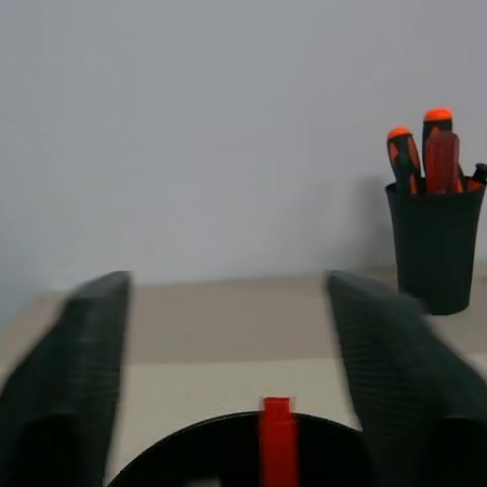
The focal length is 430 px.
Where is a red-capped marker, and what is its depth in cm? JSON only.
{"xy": [276, 451], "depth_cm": 13.8}
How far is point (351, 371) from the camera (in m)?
0.09
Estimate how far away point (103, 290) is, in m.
0.08
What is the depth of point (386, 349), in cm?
7.2
